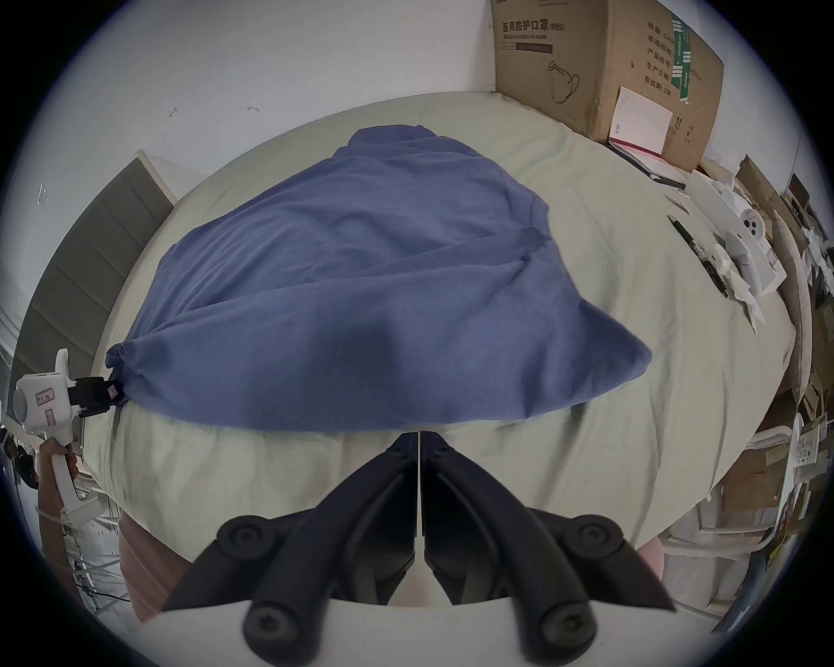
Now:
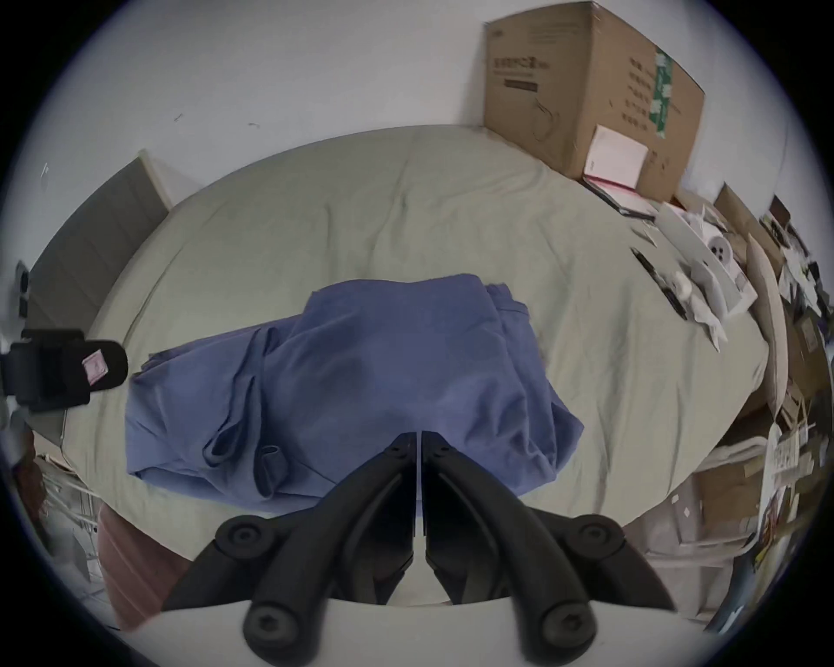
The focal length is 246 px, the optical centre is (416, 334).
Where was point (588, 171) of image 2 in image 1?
[613, 134]
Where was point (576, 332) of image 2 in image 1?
[625, 309]
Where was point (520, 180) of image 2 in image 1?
[544, 142]
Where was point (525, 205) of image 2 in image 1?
[554, 167]
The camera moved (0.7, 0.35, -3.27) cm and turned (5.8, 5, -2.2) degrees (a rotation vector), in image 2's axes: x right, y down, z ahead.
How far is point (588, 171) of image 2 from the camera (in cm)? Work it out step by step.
Match in image 1: (613, 134)
Lens distortion: too large to triangulate
Estimated depth ~ 42.3 cm
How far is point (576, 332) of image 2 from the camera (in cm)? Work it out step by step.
Match in image 1: (625, 309)
Lens distortion: too large to triangulate
Estimated depth ~ 20.6 cm
